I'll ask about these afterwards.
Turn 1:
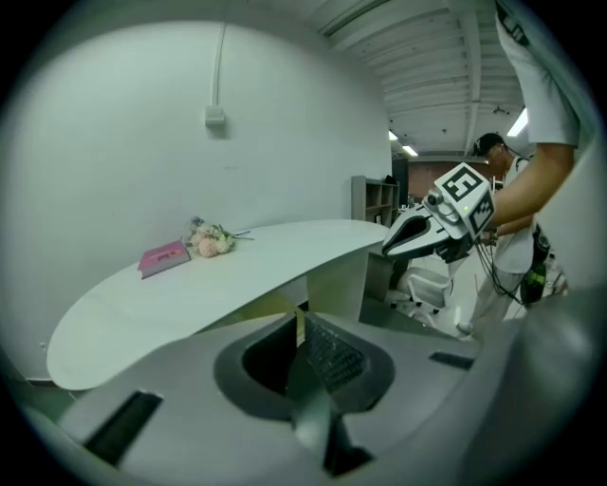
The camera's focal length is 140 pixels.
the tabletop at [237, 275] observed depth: 28.9 centimeters
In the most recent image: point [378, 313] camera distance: 98.5 centimeters
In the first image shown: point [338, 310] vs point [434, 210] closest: point [434, 210]
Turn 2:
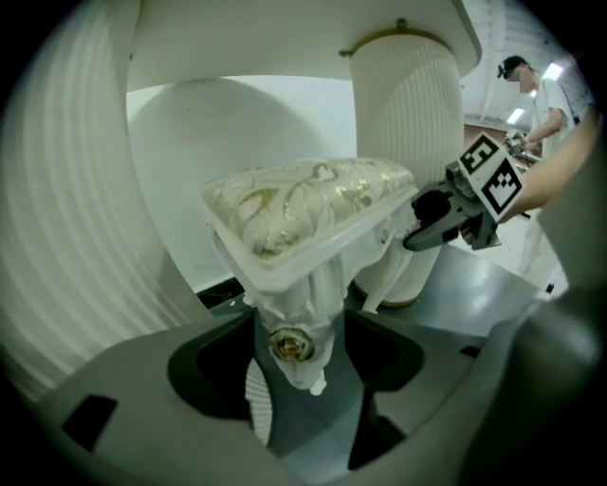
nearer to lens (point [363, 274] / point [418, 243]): point [418, 243]
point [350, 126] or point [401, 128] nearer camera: point [401, 128]
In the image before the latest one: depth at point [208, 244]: 38.2 centimeters
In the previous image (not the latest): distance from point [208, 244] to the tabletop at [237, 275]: 18.3 centimeters
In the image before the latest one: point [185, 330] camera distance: 14.9 centimeters
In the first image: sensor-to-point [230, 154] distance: 55.2 centimeters
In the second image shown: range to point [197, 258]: 41.5 centimeters
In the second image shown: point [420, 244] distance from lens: 15.8 centimeters
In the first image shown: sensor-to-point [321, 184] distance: 91.2 centimeters
